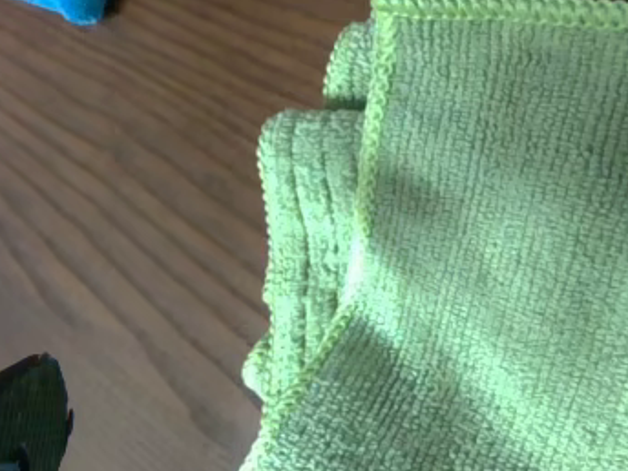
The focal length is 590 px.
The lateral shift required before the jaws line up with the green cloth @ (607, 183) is 5.0 centimetres right.
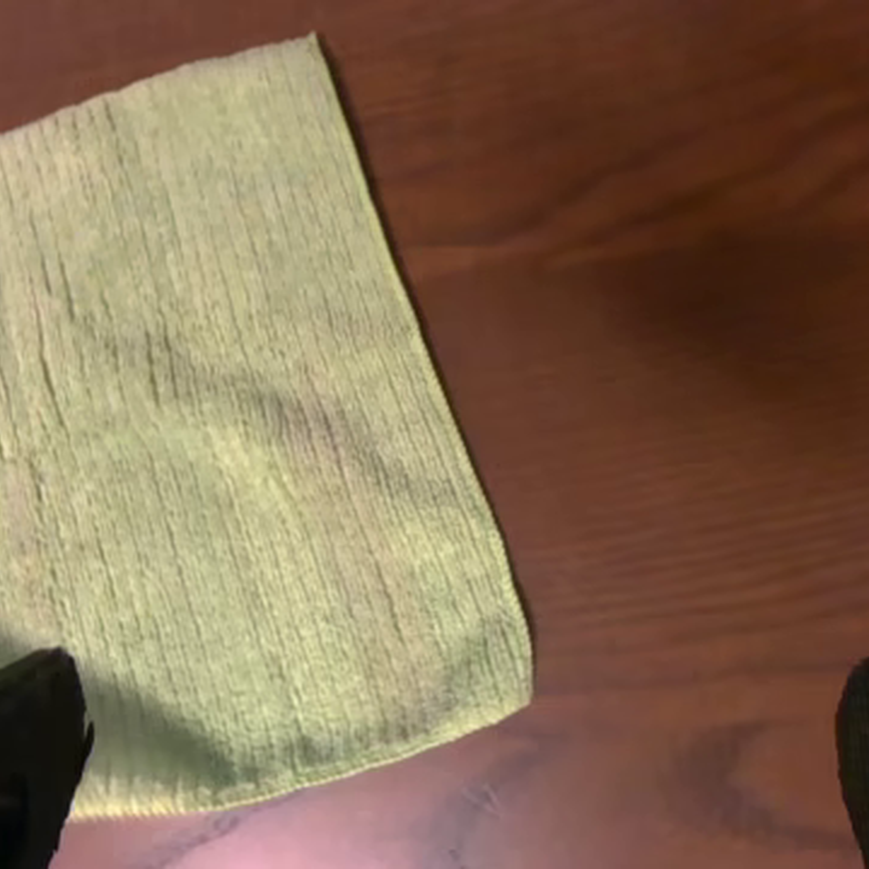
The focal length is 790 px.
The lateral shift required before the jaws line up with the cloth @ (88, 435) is 15.0 centimetres left.
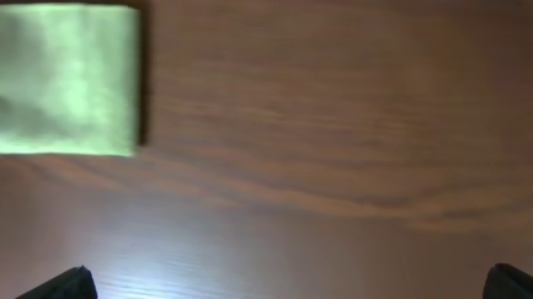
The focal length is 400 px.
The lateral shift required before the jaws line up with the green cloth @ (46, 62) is 22.1 centimetres left.
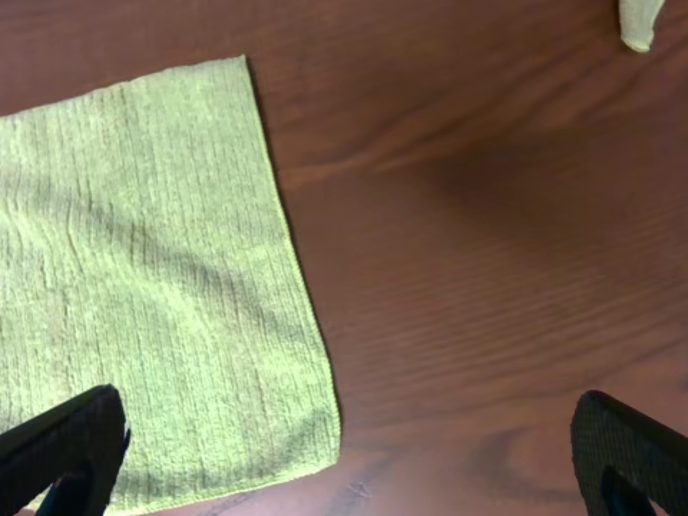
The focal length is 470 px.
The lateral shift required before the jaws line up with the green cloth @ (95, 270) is 17.4 centimetres left.
